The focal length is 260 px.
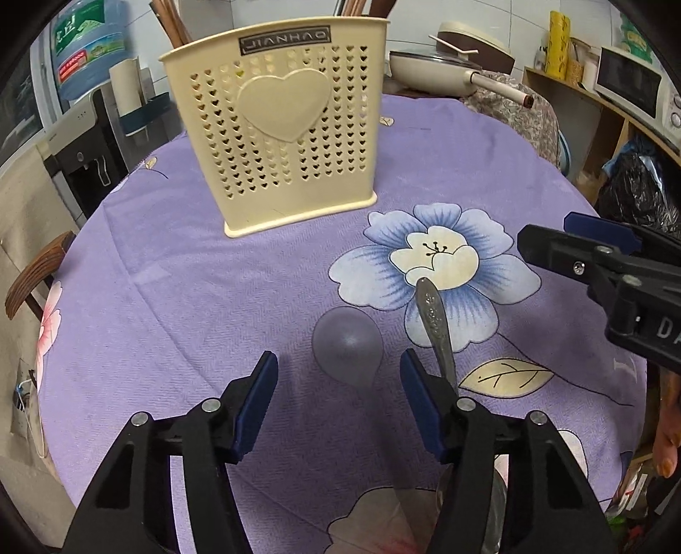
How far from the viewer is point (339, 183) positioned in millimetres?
193

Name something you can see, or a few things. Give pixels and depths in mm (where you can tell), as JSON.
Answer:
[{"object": "purple flowered tablecloth", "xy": [178, 272], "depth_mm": 179}, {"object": "cream perforated utensil holder", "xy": [280, 132], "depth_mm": 145}, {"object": "translucent plastic spoon", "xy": [347, 347], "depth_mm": 139}, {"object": "microwave", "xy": [639, 85]}]

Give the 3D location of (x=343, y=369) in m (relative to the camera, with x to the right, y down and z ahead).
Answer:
(0.002, 0.043, 0.131)

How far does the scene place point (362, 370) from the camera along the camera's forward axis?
0.427 feet

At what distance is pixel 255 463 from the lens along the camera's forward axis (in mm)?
101

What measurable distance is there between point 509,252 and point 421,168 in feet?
0.454

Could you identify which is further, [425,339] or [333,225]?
[333,225]

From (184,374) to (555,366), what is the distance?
0.739 ft

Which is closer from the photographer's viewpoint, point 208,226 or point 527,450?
point 527,450

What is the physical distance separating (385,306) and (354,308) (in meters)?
0.019

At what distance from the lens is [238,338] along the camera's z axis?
14.4cm

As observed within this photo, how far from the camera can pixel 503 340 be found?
13.2 cm

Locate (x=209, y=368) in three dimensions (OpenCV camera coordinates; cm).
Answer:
(-7.5, 4.7, 13.2)

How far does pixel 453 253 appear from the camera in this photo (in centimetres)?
17.8

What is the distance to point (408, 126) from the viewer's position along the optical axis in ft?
1.105

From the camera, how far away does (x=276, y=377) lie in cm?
11.1

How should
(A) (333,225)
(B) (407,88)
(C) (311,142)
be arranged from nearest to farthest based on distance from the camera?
(C) (311,142) < (A) (333,225) < (B) (407,88)

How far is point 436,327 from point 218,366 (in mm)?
127
